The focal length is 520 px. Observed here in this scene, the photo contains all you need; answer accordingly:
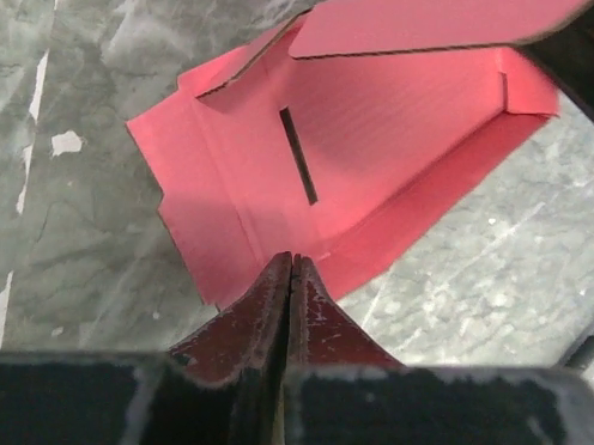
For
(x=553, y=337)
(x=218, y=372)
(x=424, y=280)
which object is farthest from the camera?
(x=553, y=337)

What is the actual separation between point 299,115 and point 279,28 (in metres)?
0.029

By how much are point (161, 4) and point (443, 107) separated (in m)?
0.121

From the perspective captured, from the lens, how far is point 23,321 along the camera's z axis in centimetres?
14.5

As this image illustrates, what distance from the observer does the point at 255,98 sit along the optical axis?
16.3 cm

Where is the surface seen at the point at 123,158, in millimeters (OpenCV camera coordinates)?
(-49, -18, 148)

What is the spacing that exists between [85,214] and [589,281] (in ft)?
1.083

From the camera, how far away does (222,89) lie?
15.6 centimetres

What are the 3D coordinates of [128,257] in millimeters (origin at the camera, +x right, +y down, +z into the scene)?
(-50, 10, 157)

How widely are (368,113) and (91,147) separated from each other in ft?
0.319

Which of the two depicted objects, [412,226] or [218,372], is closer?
[218,372]

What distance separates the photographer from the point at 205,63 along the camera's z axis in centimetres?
15.2

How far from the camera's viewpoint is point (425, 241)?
235 mm

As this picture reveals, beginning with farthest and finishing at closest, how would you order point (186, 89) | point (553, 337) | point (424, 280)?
point (553, 337), point (424, 280), point (186, 89)

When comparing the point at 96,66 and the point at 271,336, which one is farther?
the point at 96,66

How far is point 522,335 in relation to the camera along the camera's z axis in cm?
31.0

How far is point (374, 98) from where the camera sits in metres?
0.190

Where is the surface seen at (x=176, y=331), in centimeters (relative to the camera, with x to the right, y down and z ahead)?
(-3.9, 3.6, 17.3)

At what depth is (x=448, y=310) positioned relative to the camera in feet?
0.847

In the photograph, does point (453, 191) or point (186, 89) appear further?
point (453, 191)

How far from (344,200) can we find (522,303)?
0.167m

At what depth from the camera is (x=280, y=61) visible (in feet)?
0.541

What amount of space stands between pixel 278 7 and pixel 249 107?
3.3 centimetres
